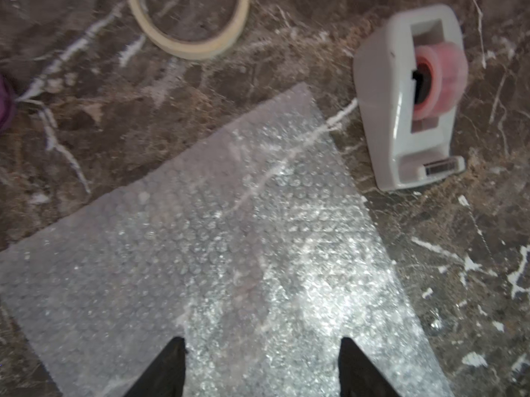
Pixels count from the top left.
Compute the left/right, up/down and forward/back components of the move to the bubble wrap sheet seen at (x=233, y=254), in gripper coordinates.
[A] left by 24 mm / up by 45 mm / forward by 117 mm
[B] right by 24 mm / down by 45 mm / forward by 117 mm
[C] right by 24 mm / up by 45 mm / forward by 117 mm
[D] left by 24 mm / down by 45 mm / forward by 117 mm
[D] left by 24 mm / down by 45 mm / forward by 117 mm
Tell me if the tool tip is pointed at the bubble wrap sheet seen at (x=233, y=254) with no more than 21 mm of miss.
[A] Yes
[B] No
[B] No
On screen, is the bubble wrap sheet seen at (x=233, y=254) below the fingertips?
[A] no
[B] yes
[A] no
